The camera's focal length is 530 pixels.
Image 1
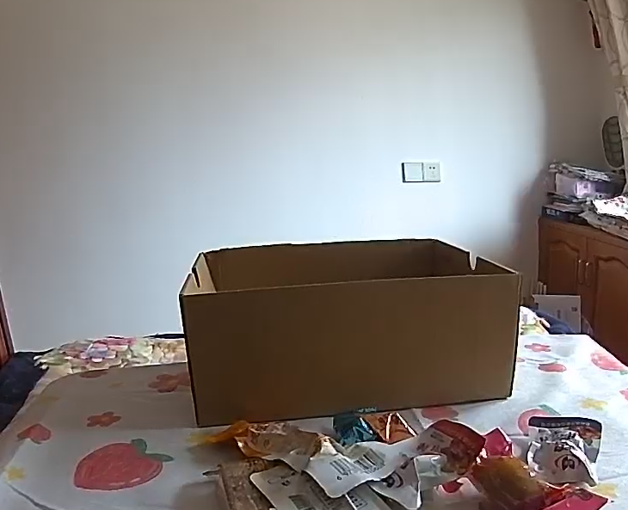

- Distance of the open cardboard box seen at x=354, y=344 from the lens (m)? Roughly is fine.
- 0.4 meters.
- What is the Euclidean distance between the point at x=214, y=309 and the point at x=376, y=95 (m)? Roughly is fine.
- 1.9 meters.
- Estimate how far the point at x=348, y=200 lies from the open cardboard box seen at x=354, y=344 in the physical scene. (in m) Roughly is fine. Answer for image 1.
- 1.8 meters.
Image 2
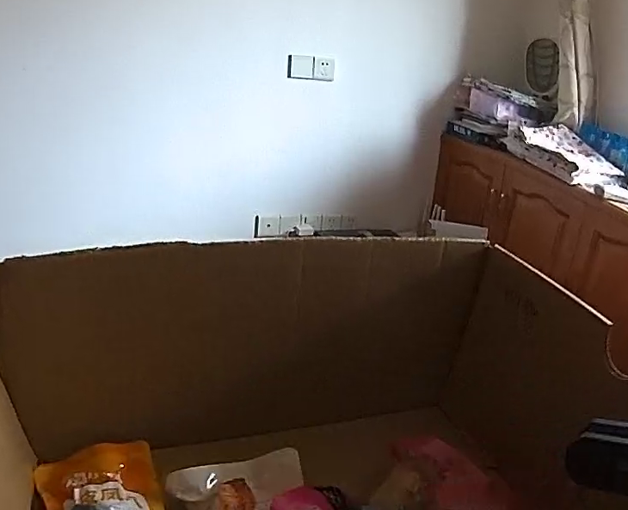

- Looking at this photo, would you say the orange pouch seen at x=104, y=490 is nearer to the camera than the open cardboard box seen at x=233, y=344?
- Yes.
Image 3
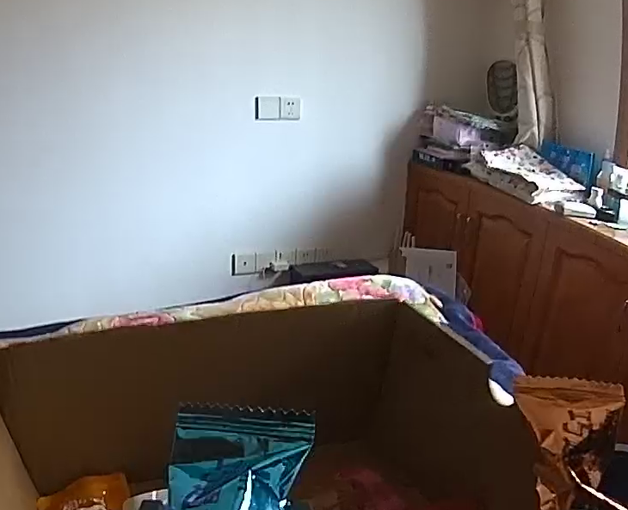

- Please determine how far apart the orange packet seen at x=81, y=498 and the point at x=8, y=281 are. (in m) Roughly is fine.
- 1.6 meters.
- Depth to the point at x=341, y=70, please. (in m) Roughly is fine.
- 2.0 meters.
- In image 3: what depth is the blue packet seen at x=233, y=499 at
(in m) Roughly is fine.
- 0.1 meters.
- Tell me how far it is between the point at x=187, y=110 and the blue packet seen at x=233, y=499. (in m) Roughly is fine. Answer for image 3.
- 1.8 meters.
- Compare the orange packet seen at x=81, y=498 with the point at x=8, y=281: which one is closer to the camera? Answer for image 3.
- The orange packet seen at x=81, y=498.
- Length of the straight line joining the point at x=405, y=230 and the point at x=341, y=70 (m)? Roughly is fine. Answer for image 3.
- 0.7 meters.
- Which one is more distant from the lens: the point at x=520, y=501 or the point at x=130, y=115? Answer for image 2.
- The point at x=130, y=115.
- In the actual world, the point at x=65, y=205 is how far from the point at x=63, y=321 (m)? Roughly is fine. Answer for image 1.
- 0.5 meters.
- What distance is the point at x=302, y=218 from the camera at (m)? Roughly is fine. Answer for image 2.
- 2.0 meters.
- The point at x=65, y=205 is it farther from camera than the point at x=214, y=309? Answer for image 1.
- Yes.
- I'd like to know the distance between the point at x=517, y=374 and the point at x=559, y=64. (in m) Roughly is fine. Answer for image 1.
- 2.2 meters.
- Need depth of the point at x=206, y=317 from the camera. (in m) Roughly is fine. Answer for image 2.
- 0.3 meters.
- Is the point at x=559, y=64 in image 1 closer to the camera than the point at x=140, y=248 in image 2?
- No.
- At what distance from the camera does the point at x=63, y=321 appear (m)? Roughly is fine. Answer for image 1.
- 2.1 meters.
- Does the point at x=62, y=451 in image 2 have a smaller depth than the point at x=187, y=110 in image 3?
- Yes.
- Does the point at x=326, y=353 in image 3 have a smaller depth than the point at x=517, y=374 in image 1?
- Yes.
